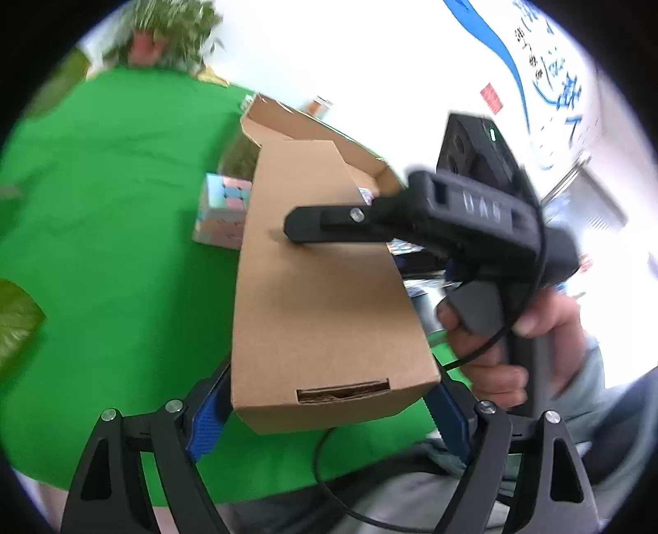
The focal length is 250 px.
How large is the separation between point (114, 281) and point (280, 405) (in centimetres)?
19.8

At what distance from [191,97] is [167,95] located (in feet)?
0.256

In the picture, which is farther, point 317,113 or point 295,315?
point 317,113

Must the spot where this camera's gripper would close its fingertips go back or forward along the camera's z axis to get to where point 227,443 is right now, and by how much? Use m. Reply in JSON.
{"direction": "forward", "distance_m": 0.022}

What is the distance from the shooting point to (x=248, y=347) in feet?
0.291

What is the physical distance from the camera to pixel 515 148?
130.2cm

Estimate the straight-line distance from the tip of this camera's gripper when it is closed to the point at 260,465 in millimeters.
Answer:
123

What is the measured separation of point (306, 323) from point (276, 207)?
0.257ft

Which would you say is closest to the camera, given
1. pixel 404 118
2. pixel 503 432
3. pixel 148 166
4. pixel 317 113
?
pixel 503 432

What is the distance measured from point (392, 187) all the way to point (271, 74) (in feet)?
2.347

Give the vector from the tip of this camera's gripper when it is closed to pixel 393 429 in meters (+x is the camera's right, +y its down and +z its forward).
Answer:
(0.074, 0.133, 0.121)

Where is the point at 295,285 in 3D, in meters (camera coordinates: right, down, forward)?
(-0.015, 0.001, 0.107)

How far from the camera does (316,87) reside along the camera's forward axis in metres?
0.845

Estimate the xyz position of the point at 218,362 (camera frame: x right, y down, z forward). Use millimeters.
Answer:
(-93, 66, 189)

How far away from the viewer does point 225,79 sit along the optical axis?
69.6 centimetres

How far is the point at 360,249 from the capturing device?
12.3 centimetres

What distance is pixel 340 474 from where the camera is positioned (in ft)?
0.603

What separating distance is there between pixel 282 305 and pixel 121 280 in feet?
0.589

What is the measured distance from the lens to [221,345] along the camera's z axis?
200 mm

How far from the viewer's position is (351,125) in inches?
41.13

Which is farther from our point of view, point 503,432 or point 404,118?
point 404,118

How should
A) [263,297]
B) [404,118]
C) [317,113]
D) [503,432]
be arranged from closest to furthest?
[503,432]
[263,297]
[317,113]
[404,118]

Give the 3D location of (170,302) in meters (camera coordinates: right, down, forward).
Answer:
(-0.141, 0.017, 0.191)

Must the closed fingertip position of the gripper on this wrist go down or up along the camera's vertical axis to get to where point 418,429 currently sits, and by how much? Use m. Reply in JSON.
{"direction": "down", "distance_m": 0.151}

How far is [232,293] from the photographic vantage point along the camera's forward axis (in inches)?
9.36

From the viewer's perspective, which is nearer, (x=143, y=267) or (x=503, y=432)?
(x=503, y=432)

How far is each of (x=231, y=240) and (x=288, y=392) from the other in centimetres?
21.6
